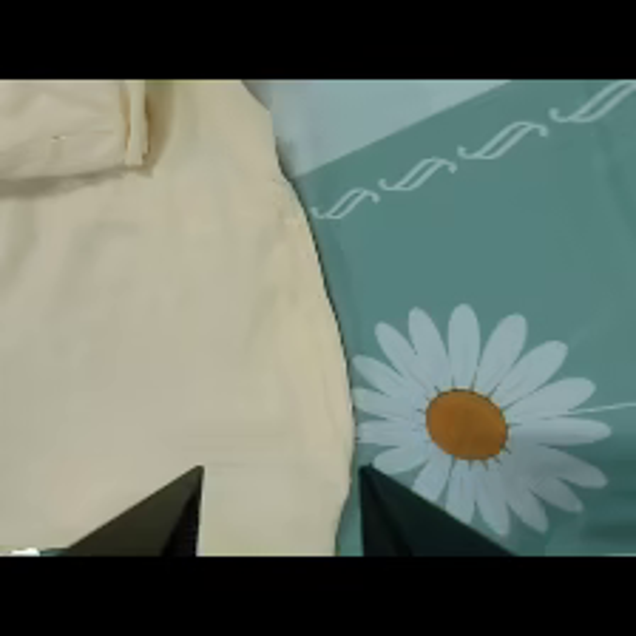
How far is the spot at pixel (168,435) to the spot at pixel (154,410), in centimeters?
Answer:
1.8
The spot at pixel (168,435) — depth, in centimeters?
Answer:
40.6
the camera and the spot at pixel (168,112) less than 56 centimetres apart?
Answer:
Yes
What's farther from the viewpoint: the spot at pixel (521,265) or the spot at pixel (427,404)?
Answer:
spot at pixel (427,404)
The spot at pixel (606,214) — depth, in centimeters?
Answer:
24.6
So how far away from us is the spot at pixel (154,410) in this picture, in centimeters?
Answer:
40.6
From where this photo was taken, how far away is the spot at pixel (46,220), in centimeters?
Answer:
38.9
